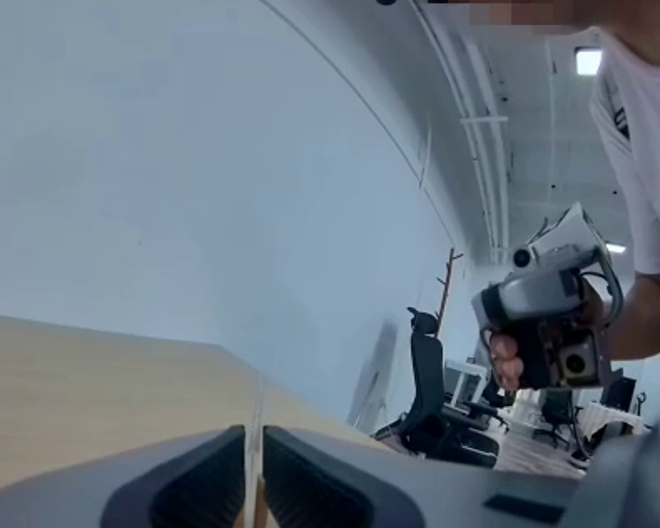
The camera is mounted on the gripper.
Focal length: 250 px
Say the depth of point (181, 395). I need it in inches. 12.8 in
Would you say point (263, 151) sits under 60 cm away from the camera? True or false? False
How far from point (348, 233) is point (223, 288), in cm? 72.7 cm
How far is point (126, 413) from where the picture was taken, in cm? 21.5 cm
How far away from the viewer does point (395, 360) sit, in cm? 203.3 cm
